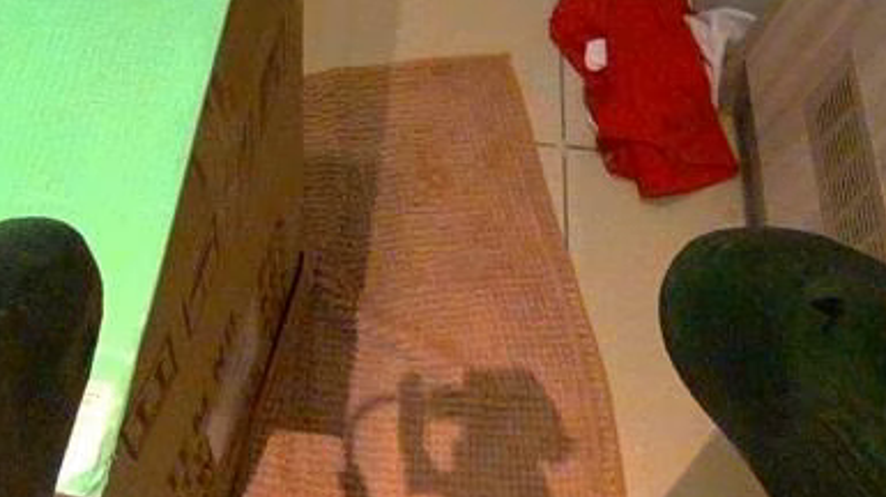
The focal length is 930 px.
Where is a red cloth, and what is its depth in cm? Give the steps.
Position in the image: (661, 139)
Edges: (585, 99), (704, 62)
Apparent size = √((704 - 585)² + (99 - 62)²) = 125 px
True size ≈ 11.8 cm
Depth = focal length · true size / apparent size = 930 · 11.8 / 125 = 87.8 cm
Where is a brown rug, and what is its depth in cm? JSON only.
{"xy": [431, 422], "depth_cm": 81.5}
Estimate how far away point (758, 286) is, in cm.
8.6
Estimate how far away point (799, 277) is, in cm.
8.1
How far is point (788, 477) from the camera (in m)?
0.083
